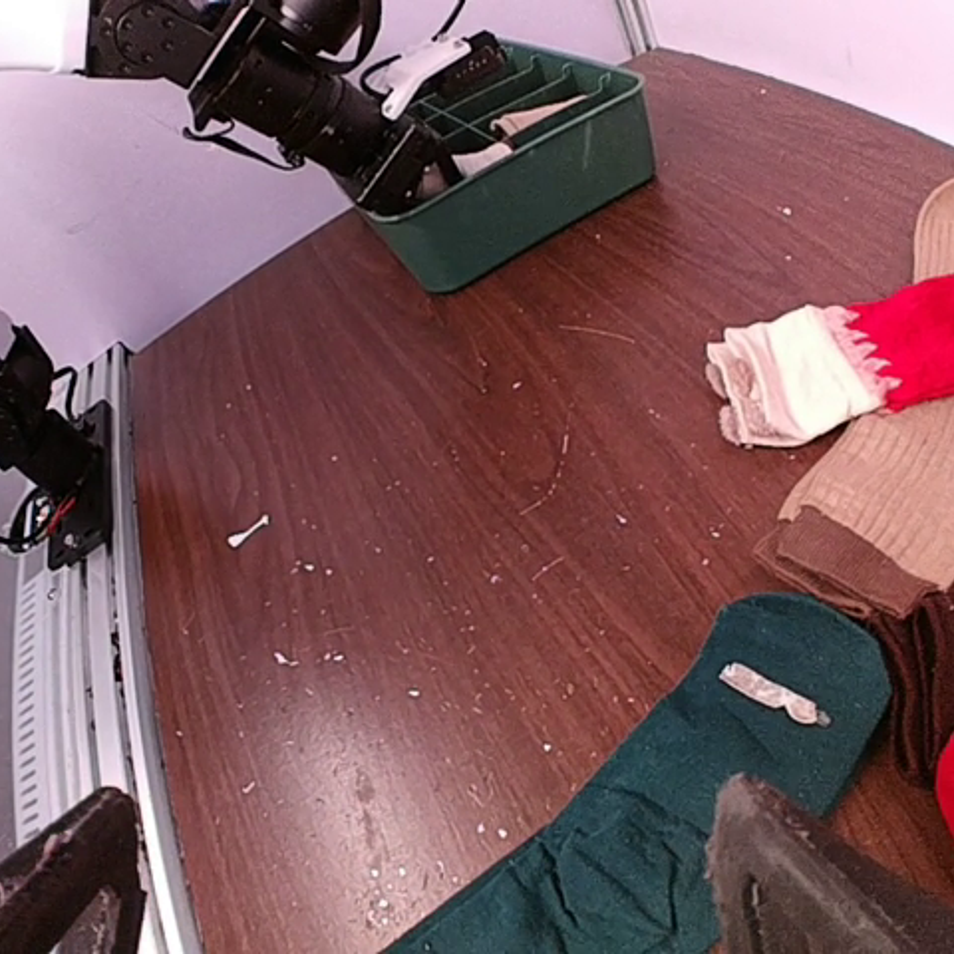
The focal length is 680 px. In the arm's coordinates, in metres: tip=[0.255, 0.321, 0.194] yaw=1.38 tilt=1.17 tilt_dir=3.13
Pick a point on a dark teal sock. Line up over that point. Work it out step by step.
Dark teal sock: at (611, 879)
Spot straight below the gripper: (606, 897)
Offset right in the picture ≈ 0.002 m
Offset up in the picture ≈ 0.006 m
Picture right, in the arm's axes = (cos(yaw), sin(yaw)) = (cos(1.38), sin(1.38)) = (0.190, 0.982)
Picture up, in the arm's axes = (-sin(yaw), cos(yaw)) = (-0.982, 0.190)
Move = offset right · picture right + offset up · picture up = 0.002 · (0.190, 0.982) + 0.006 · (-0.982, 0.190) = (-0.006, 0.003) m
Goal = tip + move = (0.255, 0.321) + (-0.006, 0.003) = (0.249, 0.324) m
Length of the move = √((-0.006)² + 0.003²) = 0.007 m
Lined up to begin with (within 0.02 m)? 0.007 < 0.02, so yes
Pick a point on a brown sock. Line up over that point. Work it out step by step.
Brown sock: at (879, 527)
Spot straight below the gripper: (606, 897)
Offset right in the picture ≈ 0.144 m
Offset up in the picture ≈ 0.123 m
Picture right, in the arm's axes = (cos(yaw), sin(yaw)) = (cos(1.38), sin(1.38)) = (0.190, 0.982)
Picture up, in the arm's axes = (-sin(yaw), cos(yaw)) = (-0.982, 0.190)
Move = offset right · picture right + offset up · picture up = 0.144 · (0.190, 0.982) + 0.123 · (-0.982, 0.190) = (-0.093, 0.165) m
Goal = tip + move = (0.255, 0.321) + (-0.093, 0.165) = (0.162, 0.486) m
Length of the move = √((-0.093)² + 0.165²) = 0.189 m
Lined up to begin with (within 0.02 m)? 0.189 ≥ 0.02, so no
